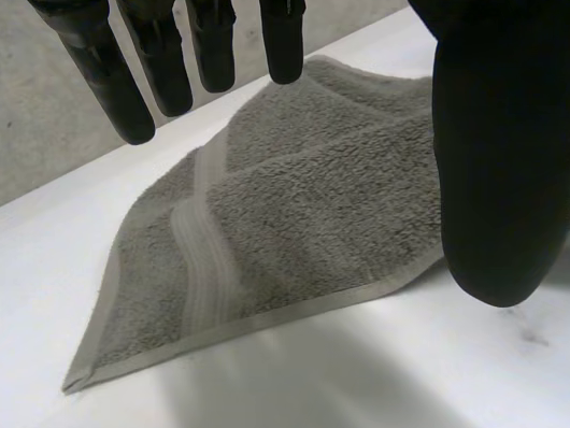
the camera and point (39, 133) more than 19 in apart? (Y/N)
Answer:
Y
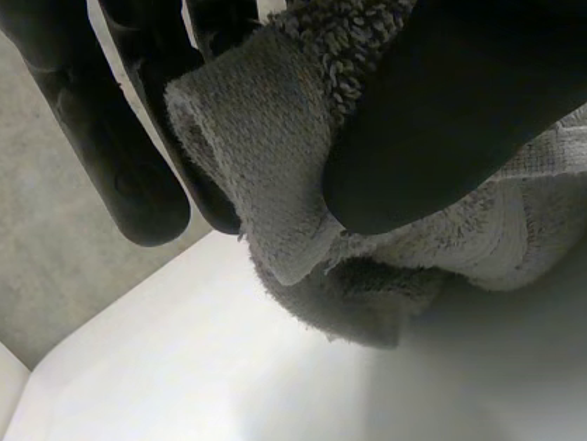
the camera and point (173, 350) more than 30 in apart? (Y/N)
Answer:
N
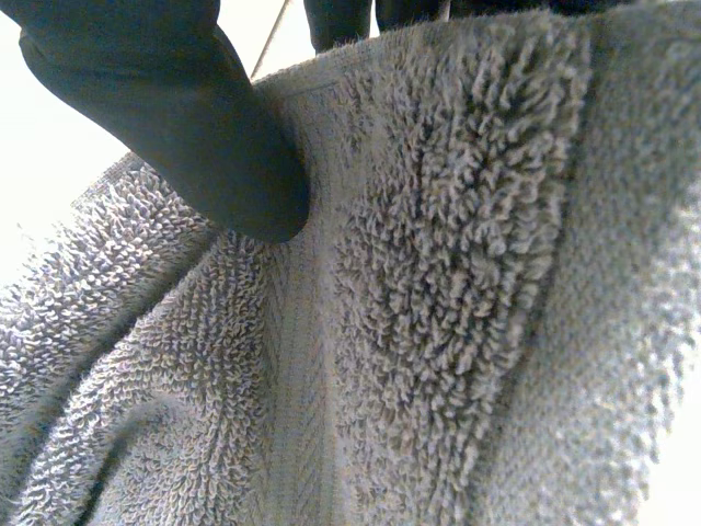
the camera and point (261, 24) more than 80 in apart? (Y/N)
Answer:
N
